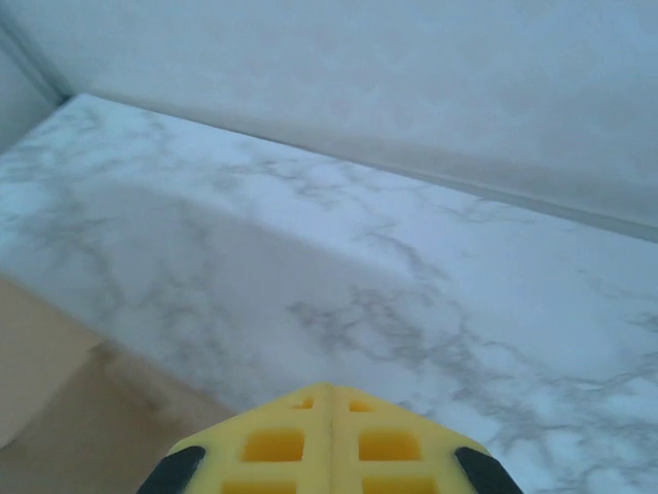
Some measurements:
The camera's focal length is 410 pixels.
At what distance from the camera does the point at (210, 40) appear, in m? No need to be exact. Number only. 0.41
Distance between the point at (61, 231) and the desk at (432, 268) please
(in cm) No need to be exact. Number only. 41
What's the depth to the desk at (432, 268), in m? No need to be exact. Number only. 0.33
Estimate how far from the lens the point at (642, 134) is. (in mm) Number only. 274
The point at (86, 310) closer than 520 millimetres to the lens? yes
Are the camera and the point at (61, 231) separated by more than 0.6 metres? no
